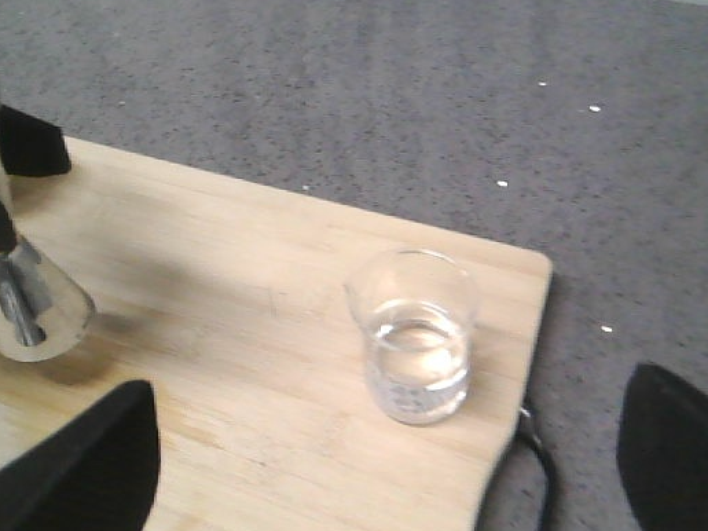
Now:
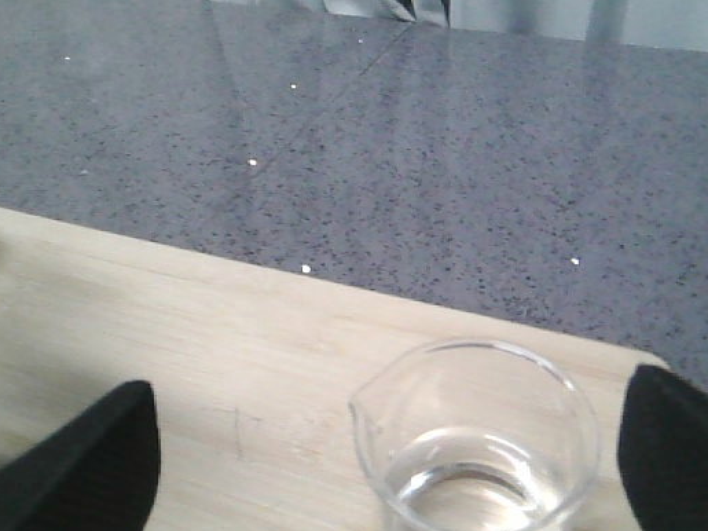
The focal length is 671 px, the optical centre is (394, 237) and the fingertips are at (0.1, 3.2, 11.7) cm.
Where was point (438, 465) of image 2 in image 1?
[397, 321]
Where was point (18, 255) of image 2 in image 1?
[94, 176]
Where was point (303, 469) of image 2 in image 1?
[315, 323]
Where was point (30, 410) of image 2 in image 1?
[134, 288]
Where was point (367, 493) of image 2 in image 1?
[355, 336]
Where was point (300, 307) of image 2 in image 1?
[305, 219]
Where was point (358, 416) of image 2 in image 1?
[349, 291]
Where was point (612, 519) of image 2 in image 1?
[501, 351]
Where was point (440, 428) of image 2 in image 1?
[396, 299]
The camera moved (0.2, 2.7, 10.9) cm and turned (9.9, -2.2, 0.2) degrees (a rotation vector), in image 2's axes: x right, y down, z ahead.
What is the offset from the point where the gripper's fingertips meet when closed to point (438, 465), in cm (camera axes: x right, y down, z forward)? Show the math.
Same point in image 1: (397, 321)
Lens distortion: small, but there's too little parallax to triangulate reliably
Depth ≈ 16.9 cm
Right of the camera = (x − centre x) × depth ÷ focal length = (438 − 394) × 16.9 ÷ 671 = 1.1 cm
Down from the camera = (y − centre y) × depth ÷ focal length = (465 − 237) × 16.9 ÷ 671 = 5.7 cm
From the fingertips = (right, down, depth) − fingertips = (1.1, 5.7, 16.9) − (0.1, 3.2, 11.7) = (1.0, 2.5, 5.2) cm
Would the fingertips close on that exact spot? no
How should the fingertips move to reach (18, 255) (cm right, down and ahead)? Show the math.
Same point in image 1: (94, 176)
Lens distortion: small
With the camera's turn undone = (94, 176) rotated by (-9.9, 2.2, -0.2) degrees = (125, 293)
Parallax in x = 125 − 18 = 107 px
Pixels from centre = 125 − 394 = -269 px
Depth = (focal length × move right − pixels from centre × move ahead) ÷ parallax = (671 × 0.2 − (-269) × 10.9) ÷ 107 = (134.2 − (-2932.1)) ÷ 107 = 3066.3 ÷ 107 = 28.7 cm
Right of the camera ≈ -15.9 cm
Down from the camera ≈ 0.7 cm
From the fingertips = (right, down, depth) − fingertips = (-15.9, 0.7, 28.7) − (0.1, 3.2, 11.7) = (-16.0, -2.5, 17.0) cm
Would the fingertips close on that exact spot? no
